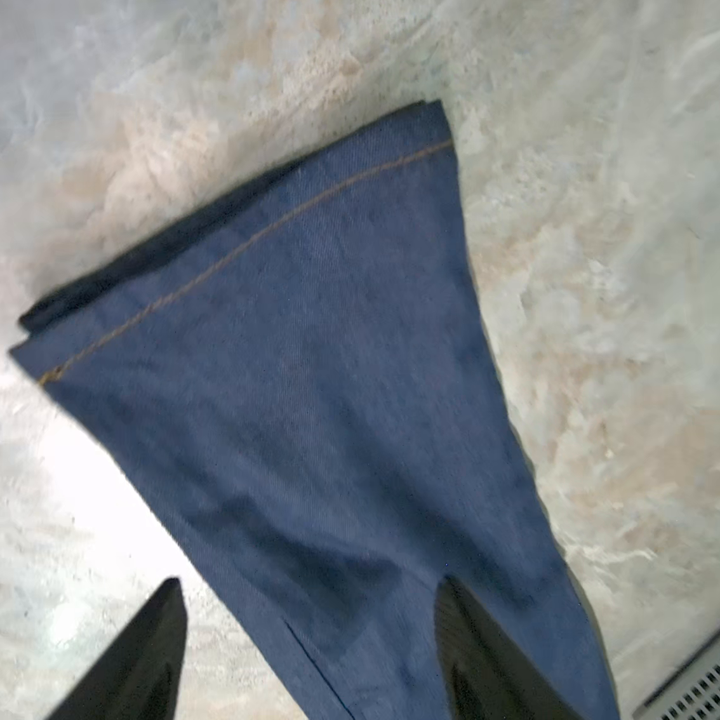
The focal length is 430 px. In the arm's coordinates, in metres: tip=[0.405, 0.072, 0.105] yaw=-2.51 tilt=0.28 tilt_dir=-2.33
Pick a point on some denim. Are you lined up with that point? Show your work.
Denim: at (270, 359)
Spot straight below the gripper: (251, 384)
Gap right in the picture: about 0.008 m
Gap up in the picture: about 0.010 m
Picture right, in the arm's axes = (cos(yaw), sin(yaw)) = (cos(-2.51), sin(-2.51)) = (-0.807, -0.590)
Picture up, in the arm's axes = (-sin(yaw), cos(yaw)) = (0.590, -0.807)
Move = gap right * picture right + gap up * picture up = 0.008 * (-0.807, -0.590) + 0.010 * (0.590, -0.807) = (-0.001, -0.013) m
New position = tip + move = (0.405, 0.072) + (-0.001, -0.013) = (0.404, 0.059) m
Distance to move = sqrt((-0.001)^2 + (-0.013)^2) = 0.013 m
Lined up (within 0.02 m)? 0.013 < 0.02, so yes
